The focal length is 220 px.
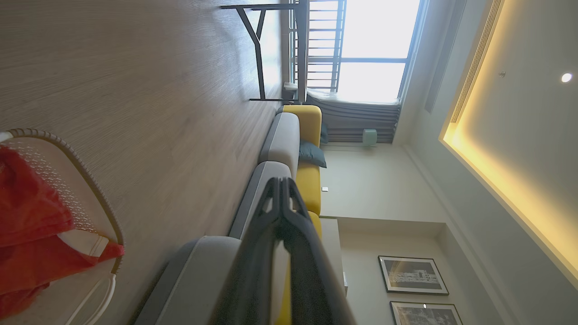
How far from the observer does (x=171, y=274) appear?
2.239ft

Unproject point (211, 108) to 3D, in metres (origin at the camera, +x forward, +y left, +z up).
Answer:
(1.108, 0.379, 0.236)

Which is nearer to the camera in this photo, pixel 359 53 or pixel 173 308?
pixel 173 308

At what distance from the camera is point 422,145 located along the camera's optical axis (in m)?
3.51

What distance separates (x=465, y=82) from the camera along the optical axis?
2558 mm

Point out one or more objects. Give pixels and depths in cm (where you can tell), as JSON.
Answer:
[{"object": "bright window", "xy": [375, 45]}, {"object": "yellow-and-grey sofa", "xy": [309, 180], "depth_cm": 259.2}]

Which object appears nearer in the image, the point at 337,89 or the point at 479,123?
the point at 479,123

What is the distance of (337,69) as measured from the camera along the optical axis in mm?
3661

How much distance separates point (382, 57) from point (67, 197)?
13.240ft

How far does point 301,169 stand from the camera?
2.75m

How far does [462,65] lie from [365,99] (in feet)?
4.40

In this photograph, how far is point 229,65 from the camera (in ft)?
4.38

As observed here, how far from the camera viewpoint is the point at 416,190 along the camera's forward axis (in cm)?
306.5

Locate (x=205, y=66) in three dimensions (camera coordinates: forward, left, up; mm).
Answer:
(1039, 382, 420)

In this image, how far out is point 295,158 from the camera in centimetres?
230.9

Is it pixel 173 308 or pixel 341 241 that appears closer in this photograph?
pixel 173 308

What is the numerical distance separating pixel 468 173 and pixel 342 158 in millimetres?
1695

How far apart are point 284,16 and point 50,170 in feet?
11.04
